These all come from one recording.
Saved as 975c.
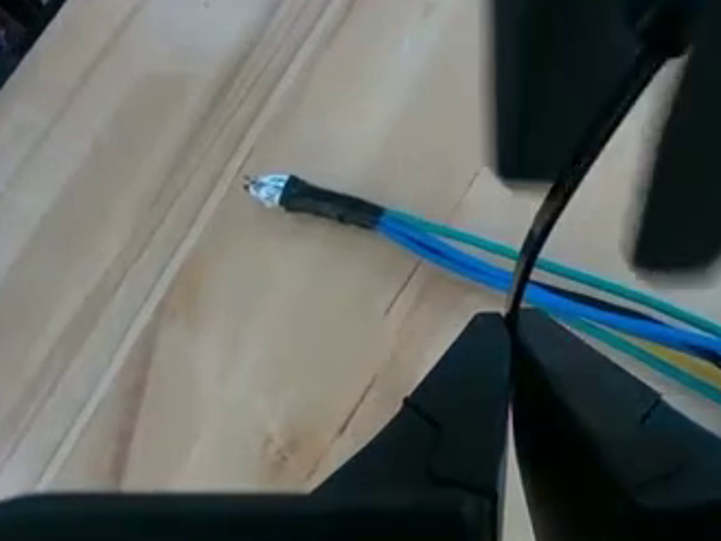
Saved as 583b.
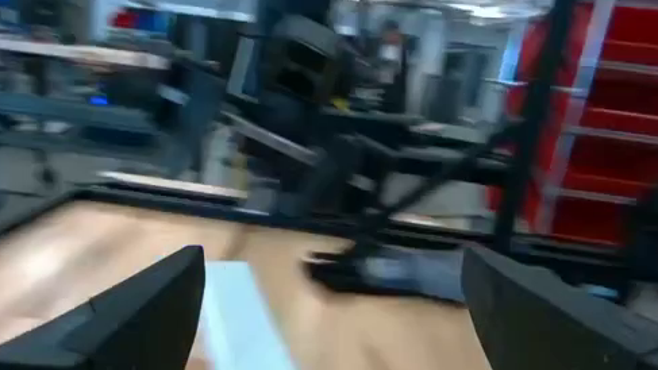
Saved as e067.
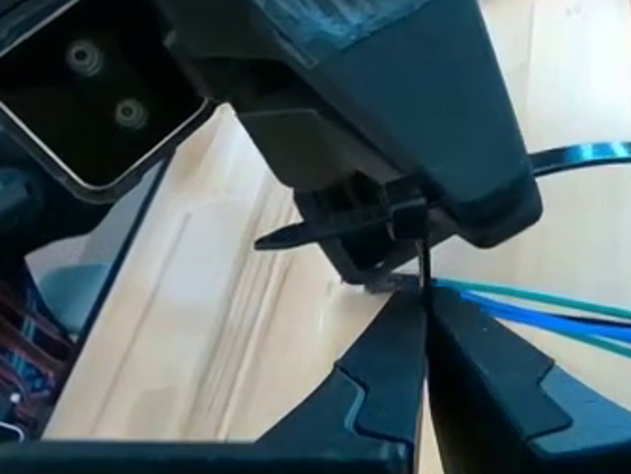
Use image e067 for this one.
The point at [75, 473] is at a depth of 3.7 centimetres.
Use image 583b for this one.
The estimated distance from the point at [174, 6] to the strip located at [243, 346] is 370.7 centimetres.
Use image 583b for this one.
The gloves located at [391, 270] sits 64.0 centimetres from the camera.
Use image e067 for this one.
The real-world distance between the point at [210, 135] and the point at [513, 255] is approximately 33.4 centimetres.
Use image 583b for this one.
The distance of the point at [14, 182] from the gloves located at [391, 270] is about 311.4 centimetres.
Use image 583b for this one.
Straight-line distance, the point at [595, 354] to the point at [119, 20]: 401.5 centimetres.
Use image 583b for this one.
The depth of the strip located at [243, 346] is 44.6 centimetres.
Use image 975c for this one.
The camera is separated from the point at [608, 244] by 17.3 centimetres.
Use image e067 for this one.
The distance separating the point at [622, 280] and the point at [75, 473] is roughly 18.2 centimetres.
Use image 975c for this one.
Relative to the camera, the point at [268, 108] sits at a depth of 27.3 centimetres.
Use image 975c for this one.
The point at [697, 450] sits 6.1 centimetres from the camera.
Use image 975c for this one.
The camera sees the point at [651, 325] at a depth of 15.9 centimetres.
